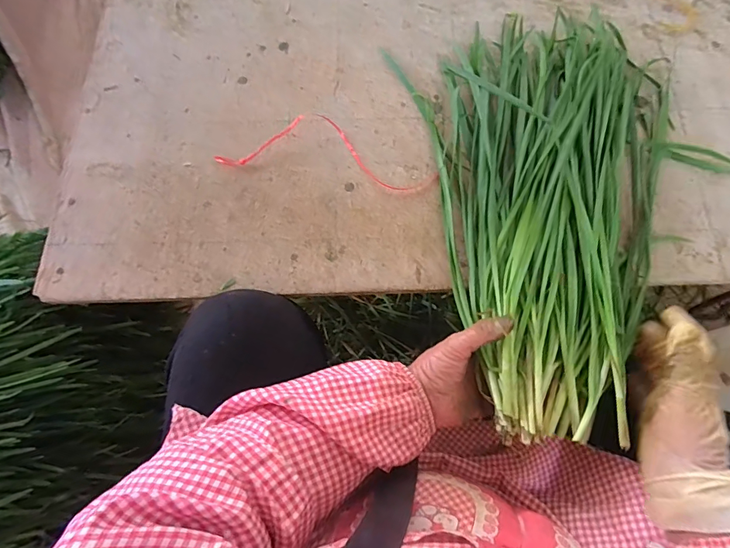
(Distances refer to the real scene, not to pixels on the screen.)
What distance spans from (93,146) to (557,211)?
502mm

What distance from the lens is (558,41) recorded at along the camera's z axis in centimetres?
49.0

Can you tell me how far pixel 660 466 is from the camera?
0.943ft

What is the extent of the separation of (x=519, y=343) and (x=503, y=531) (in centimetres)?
14.6

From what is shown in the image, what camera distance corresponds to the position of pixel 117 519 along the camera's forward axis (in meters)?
0.229

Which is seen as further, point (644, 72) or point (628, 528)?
point (644, 72)

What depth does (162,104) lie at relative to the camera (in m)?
0.514

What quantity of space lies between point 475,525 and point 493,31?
1.756 ft

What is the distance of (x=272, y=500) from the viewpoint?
0.930 feet

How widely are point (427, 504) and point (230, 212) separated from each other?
1.121 feet

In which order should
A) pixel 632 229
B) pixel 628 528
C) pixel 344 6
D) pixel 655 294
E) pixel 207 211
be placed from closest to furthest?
pixel 628 528 < pixel 632 229 < pixel 207 211 < pixel 344 6 < pixel 655 294

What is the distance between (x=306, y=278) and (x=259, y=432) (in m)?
0.172

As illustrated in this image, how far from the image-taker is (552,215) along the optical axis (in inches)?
15.14

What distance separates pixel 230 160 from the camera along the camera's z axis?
1.581 feet

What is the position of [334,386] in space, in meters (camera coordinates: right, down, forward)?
(-0.023, 0.089, 0.337)

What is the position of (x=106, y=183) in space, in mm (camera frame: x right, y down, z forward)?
(-285, -100, 488)

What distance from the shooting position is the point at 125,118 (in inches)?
20.07

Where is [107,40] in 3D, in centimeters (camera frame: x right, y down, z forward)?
(-31.9, -29.2, 54.9)

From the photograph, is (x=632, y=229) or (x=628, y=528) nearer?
(x=628, y=528)

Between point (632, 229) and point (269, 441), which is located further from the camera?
point (632, 229)

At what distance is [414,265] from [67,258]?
362mm

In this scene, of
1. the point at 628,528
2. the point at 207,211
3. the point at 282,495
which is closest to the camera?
the point at 282,495

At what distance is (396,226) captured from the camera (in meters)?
0.447
